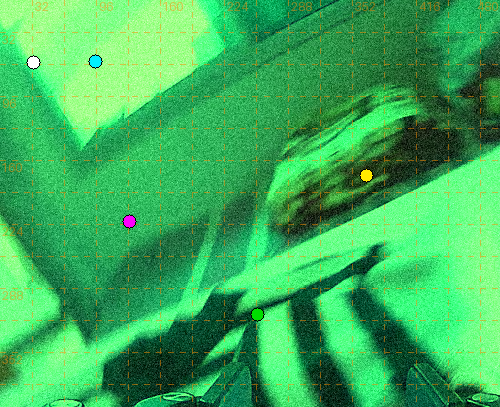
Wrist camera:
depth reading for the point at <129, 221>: 1.94 m
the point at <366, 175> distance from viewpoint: 1.17 m
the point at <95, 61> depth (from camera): 1.89 m
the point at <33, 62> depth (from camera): 1.91 m
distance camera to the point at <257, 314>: 0.36 m
